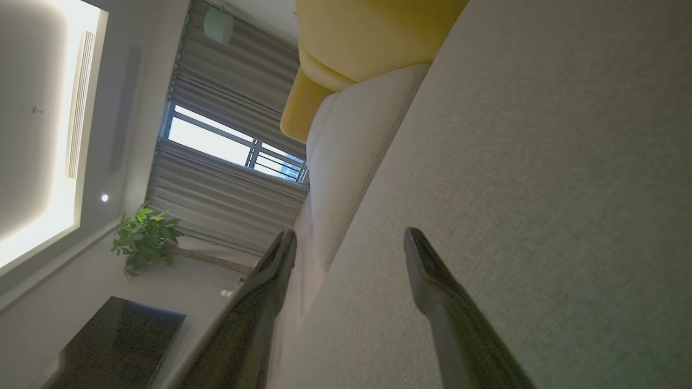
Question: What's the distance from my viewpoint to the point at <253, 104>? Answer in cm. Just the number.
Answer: 334.1

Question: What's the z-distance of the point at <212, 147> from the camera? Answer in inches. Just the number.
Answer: 142.7

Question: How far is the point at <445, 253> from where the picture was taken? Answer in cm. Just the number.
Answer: 20.1

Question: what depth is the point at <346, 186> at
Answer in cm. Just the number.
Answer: 64.9

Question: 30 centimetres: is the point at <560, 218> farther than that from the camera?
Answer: no

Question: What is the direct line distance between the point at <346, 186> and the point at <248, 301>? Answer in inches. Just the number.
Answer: 23.0

